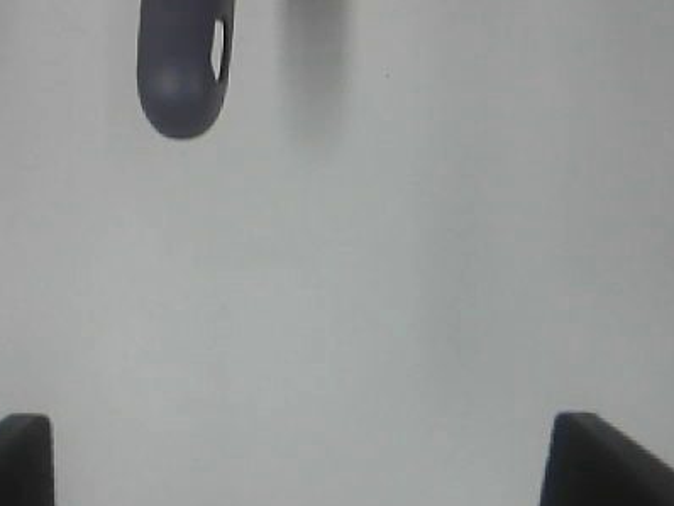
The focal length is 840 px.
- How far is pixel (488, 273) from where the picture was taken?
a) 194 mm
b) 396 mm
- b
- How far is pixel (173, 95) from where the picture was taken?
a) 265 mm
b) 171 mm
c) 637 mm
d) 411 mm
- a
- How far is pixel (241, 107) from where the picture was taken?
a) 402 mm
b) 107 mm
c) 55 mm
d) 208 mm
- a
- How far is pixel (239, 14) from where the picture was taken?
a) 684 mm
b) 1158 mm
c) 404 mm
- c
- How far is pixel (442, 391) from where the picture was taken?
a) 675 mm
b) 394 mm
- b
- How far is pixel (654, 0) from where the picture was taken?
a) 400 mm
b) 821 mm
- a
